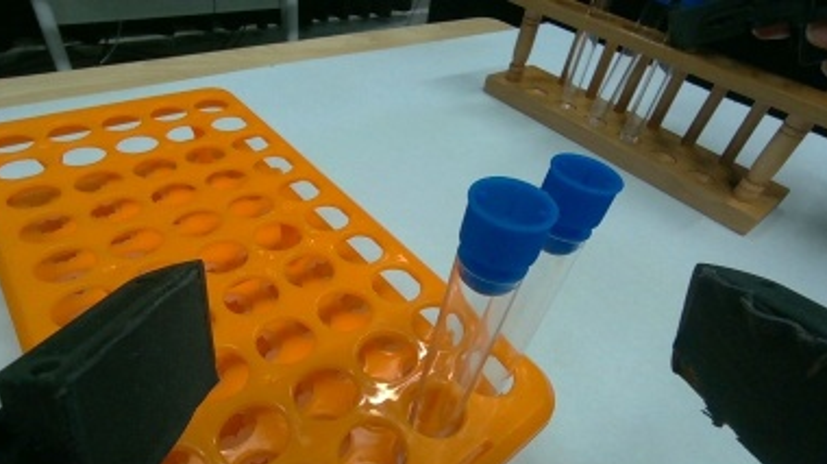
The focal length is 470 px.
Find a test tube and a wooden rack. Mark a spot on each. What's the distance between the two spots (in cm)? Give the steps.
Test tube: at (512, 212), depth: about 8.8 cm
Wooden rack: at (730, 190), depth: about 32.4 cm
Gap in the image plane: about 21.3 cm
Depth gap = 32.4 - 8.8 = 23.6 cm
Total distance = sqrt(gap in the image plane^2 + depth gap^2) = sqrt(21.3^2 + 23.6^2) = 31.8 cm
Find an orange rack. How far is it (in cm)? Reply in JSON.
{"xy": [127, 188], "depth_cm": 19.3}
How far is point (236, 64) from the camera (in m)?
0.453
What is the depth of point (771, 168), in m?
0.297
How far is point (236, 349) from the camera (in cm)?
14.3
